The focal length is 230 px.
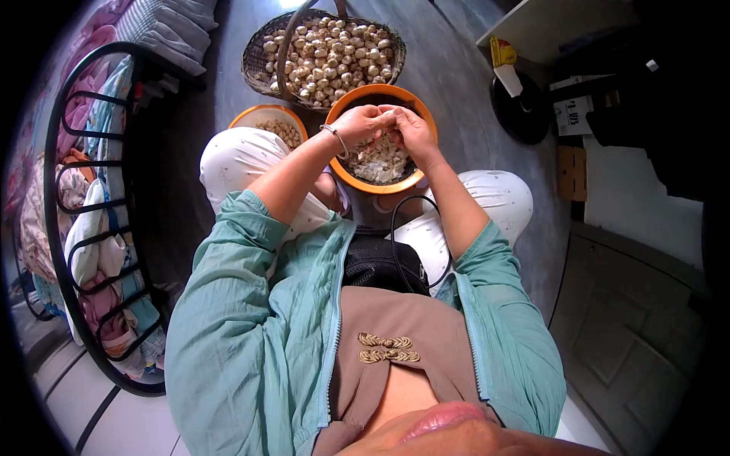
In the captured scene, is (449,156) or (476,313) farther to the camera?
(449,156)

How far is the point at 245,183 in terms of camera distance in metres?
0.335

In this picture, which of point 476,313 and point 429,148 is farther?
point 429,148

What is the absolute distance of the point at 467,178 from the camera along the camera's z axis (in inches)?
17.28

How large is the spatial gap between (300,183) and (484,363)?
0.327 metres

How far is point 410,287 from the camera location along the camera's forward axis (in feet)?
1.173

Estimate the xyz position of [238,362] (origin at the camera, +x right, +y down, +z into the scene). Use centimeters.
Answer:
(-9.0, 9.1, 13.3)

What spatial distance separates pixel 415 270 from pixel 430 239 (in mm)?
88

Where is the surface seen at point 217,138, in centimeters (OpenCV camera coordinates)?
(-24.4, -16.1, 30.8)

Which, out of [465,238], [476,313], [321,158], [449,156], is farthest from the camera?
[449,156]

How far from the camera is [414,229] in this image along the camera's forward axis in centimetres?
47.2

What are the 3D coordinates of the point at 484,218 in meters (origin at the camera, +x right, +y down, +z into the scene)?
(0.211, -0.030, 0.369)

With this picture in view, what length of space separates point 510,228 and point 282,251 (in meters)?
0.421

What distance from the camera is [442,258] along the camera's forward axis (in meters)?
0.431

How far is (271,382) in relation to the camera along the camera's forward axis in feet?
0.434

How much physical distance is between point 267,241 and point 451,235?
0.981 feet

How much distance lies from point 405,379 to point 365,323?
0.251 feet

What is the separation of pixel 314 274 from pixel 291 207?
126 mm

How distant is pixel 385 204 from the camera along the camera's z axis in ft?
2.534

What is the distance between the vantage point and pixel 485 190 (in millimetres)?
399

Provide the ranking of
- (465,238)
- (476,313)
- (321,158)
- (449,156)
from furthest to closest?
(449,156) → (465,238) → (321,158) → (476,313)

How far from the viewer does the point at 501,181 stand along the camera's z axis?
0.390 metres

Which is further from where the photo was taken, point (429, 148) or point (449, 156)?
point (449, 156)
